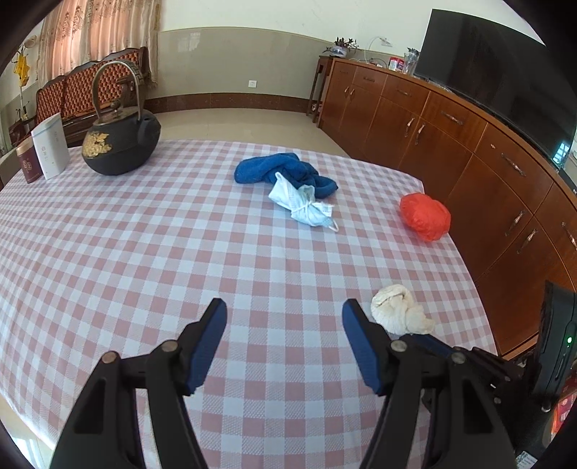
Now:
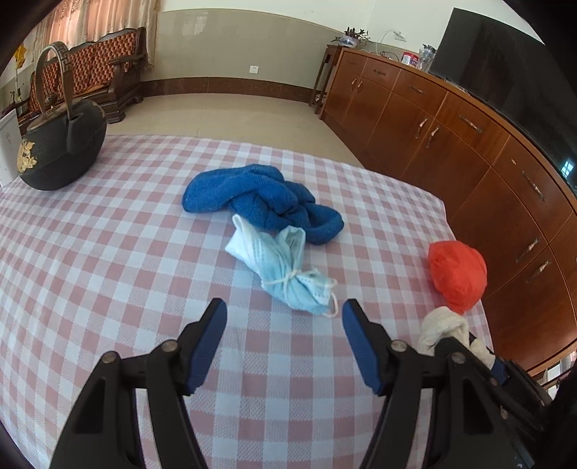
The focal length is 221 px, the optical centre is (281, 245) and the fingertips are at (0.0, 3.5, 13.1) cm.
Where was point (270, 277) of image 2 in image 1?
[297, 205]
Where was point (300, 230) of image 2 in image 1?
[311, 186]
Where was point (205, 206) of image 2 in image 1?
[251, 177]
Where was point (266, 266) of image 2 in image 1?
[294, 199]
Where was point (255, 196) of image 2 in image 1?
[283, 169]
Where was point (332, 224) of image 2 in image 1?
[330, 186]
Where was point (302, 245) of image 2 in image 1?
[313, 195]
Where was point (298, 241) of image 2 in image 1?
[310, 192]
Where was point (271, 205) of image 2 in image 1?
[292, 174]
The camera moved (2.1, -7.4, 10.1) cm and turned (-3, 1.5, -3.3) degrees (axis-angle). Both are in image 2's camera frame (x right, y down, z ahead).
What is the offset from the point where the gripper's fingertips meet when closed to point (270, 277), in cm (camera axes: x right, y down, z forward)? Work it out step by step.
Same point in image 1: (297, 205)
Lens distortion: small
Corrected for the turn = (297, 205) rotated by (3, -1.5, 3.3) degrees = (294, 194)
Shift in y = 194 - 277 = -83 px
Pixels from centre = 194 - 245 = -51 px
Depth = (focal length · move down - pixels from centre · move ahead) / shift = (221 · (-7.4) - (-51) · 10.1) / (-83) = (-1635.4 - (-515.1)) / (-83) = -1120.3 / (-83) = 13.5 cm
Right of the camera = (x - centre x) · depth / focal length = (270 - 281) · 13.5 / 221 = -0.7 cm
Down from the camera = (y - centre y) · depth / focal length = (277 - 245) · 13.5 / 221 = 2.0 cm
Offset = (right, down, depth) - fingertips = (-0.7, 2.0, 13.5) - (0.0, 3.5, 13.1) = (-0.7, -1.5, 0.4) cm
Between the fingers? maybe
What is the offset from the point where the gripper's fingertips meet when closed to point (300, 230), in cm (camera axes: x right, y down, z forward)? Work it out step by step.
Same point in image 1: (311, 186)
Lens distortion: small
Corrected for the turn = (311, 186) rotated by (3, -1.5, 3.3) degrees = (309, 175)
Shift in y = 175 - 230 = -55 px
Pixels from centre = 175 - 245 = -70 px
Depth = (focal length · move down - pixels from centre · move ahead) / shift = (221 · (-7.4) - (-70) · 10.1) / (-55) = (-1635.4 - (-707)) / (-55) = -928.4 / (-55) = 16.9 cm
Right of the camera = (x - centre x) · depth / focal length = (300 - 281) · 16.9 / 221 = 1.5 cm
Down from the camera = (y - centre y) · depth / focal length = (230 - 245) · 16.9 / 221 = -1.1 cm
Offset = (right, down, depth) - fingertips = (1.5, -1.1, 16.9) - (0.0, 3.5, 13.1) = (1.5, -4.6, 3.8) cm
Between the fingers? no
